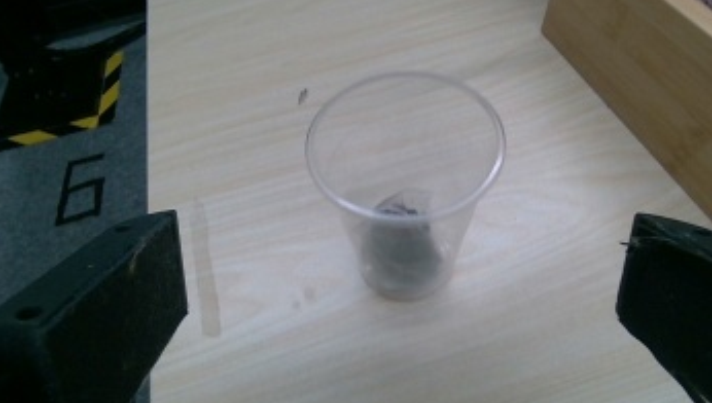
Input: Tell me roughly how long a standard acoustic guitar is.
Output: About one metre
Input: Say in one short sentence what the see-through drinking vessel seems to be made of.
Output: It seems to be made of clear plastic.
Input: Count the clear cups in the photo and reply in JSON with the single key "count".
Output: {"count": 1}
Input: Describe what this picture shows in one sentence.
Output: A clear cup with something dark inside stands on a pale wood-grain table between two black gripper fingers, with a wooden object at the upper right and a grey floor marked with tape at the left.
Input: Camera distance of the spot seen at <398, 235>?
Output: 15.4 cm
